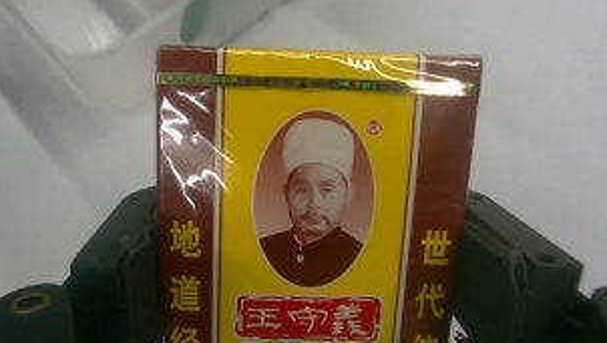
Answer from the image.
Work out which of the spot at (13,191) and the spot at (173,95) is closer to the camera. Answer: The spot at (173,95).
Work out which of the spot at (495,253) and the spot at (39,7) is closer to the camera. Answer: The spot at (495,253).
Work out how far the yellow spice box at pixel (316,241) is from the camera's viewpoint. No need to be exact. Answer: About 3 in.
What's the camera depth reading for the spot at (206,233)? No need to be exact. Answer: About 3 in.
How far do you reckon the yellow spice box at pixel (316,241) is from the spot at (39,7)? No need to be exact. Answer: About 10 in.
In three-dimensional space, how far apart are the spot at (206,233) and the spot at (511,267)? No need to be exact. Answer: About 2 in.
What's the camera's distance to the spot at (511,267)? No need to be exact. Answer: About 3 in.
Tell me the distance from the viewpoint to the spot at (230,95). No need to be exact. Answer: About 3 in.
